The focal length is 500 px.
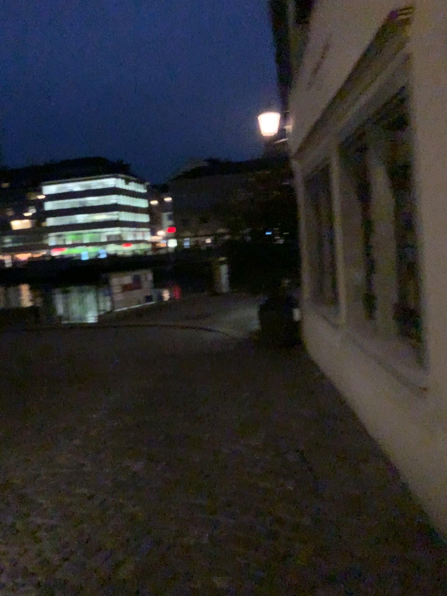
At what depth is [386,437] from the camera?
3270mm

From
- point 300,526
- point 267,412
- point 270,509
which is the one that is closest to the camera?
point 300,526

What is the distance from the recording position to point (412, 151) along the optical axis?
2785 mm

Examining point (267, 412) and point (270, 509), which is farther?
point (267, 412)

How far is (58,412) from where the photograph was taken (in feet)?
15.0

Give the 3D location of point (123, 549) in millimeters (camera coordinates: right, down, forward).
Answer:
(-467, 1215, 2346)

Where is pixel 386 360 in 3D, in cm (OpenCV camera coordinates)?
(101, 43, 308)

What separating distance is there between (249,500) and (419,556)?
92 centimetres

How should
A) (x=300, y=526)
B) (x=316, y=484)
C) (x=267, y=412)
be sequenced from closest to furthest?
(x=300, y=526)
(x=316, y=484)
(x=267, y=412)

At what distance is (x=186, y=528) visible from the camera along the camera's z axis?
249 cm

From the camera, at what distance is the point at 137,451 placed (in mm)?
3520

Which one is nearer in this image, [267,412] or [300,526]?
[300,526]

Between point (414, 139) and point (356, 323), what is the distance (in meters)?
2.37

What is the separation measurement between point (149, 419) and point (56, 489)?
1.28m

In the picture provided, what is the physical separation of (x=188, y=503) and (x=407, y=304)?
1.77 metres

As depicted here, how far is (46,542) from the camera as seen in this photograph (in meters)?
2.44

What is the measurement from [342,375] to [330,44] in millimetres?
2923

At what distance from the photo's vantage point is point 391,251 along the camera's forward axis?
348 cm

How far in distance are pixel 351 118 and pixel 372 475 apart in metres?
2.38

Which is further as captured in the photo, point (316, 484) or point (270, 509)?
point (316, 484)

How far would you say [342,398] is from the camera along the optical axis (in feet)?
14.9

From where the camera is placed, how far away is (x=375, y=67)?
9.45 feet

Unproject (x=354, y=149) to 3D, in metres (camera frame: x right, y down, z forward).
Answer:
(1.02, -1.11, 3.87)
